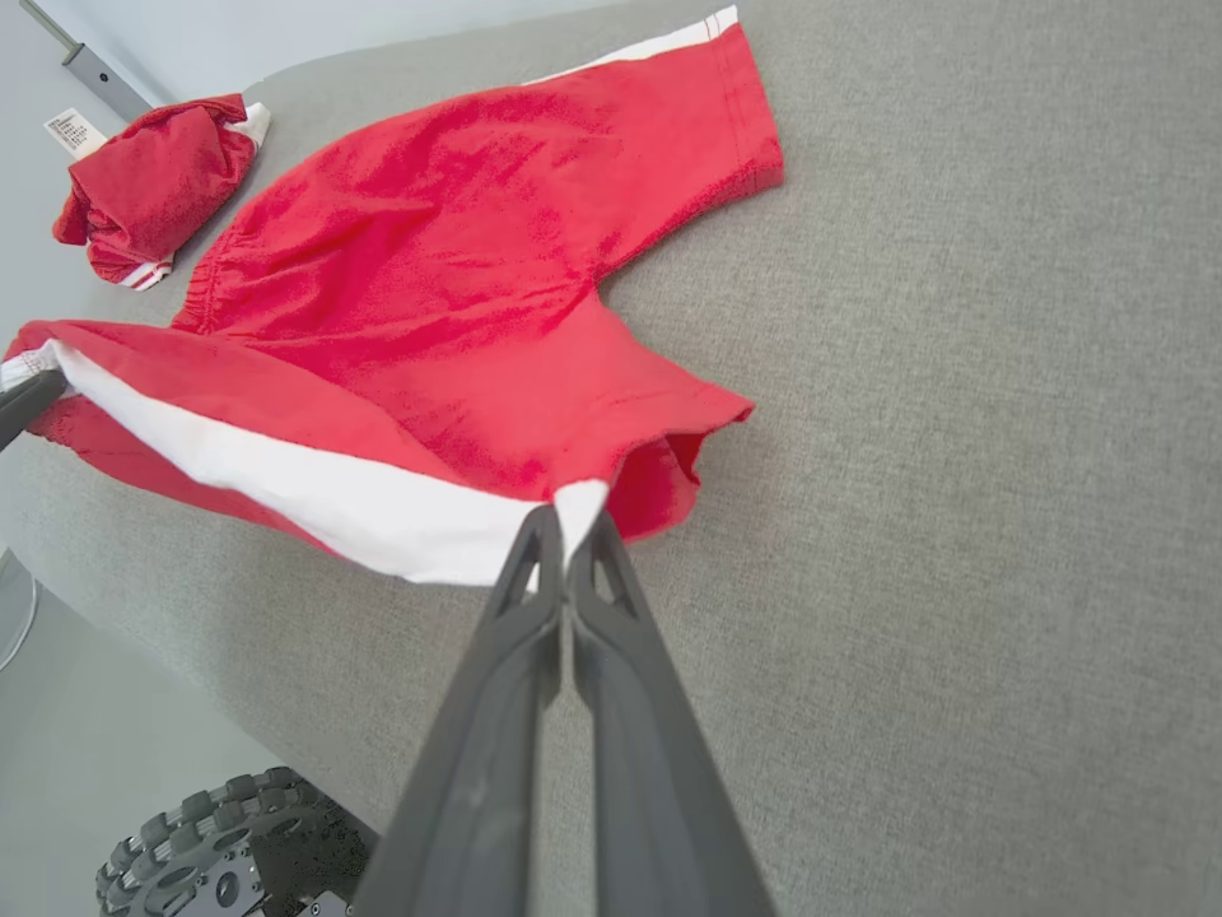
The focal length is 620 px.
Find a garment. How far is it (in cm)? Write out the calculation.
Location: (157, 180)
Endpoints: (87, 258), (218, 96)
Span in the image = sqrt((218 - 87)^2 + (258 - 96)^2) = 208 px
Real span ≈ 14.8 cm
Distance = focal length * real span / span in the image = 620 * 14.8 / 208 = 44.1 cm
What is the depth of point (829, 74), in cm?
28.8
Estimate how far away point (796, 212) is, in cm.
25.7
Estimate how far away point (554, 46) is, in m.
0.393
